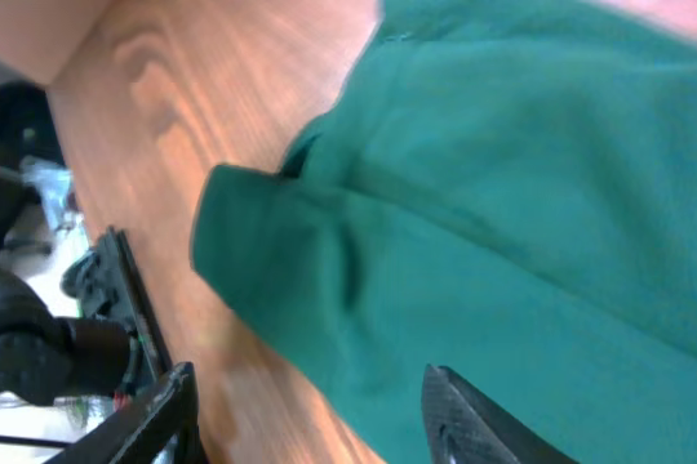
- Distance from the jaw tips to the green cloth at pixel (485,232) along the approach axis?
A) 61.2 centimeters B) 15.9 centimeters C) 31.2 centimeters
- B) 15.9 centimeters
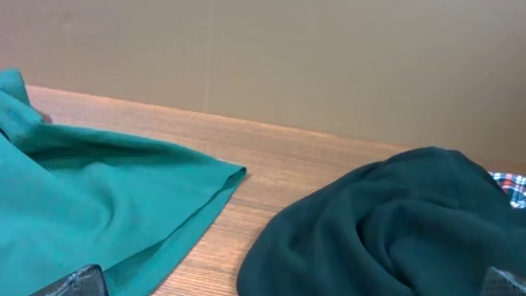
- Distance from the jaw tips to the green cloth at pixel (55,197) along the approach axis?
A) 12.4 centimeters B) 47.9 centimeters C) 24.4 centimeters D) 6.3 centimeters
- C) 24.4 centimeters
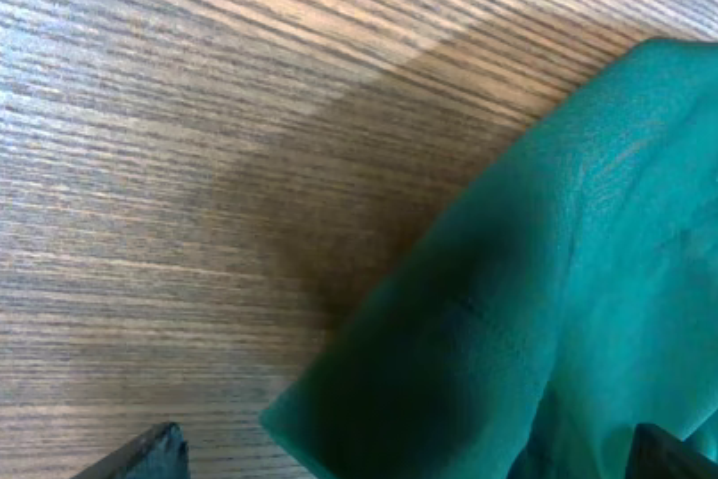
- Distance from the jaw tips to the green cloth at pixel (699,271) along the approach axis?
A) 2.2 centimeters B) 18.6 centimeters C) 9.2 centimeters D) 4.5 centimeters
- C) 9.2 centimeters
